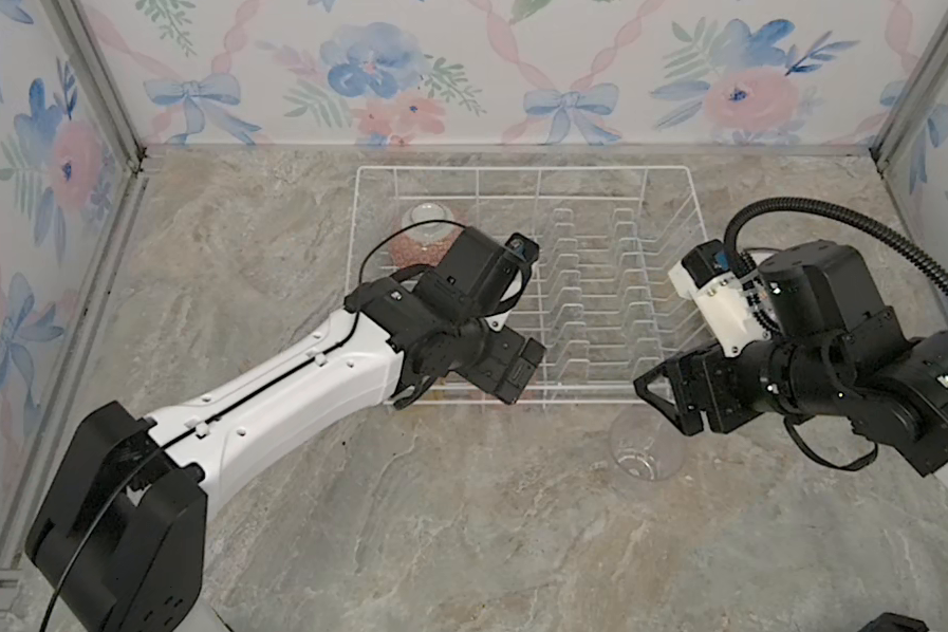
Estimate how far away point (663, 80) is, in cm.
117.4
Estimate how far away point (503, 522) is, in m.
0.873
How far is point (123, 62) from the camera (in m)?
1.138
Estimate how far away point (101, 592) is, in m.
0.445
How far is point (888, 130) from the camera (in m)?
1.219
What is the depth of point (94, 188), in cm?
118.0
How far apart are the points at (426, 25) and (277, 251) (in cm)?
37.7
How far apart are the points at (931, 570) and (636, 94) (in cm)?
70.7
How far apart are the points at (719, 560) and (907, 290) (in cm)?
48.4
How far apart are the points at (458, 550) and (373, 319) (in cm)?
39.3
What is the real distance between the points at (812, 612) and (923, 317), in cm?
43.6
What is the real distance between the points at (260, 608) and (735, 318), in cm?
56.2
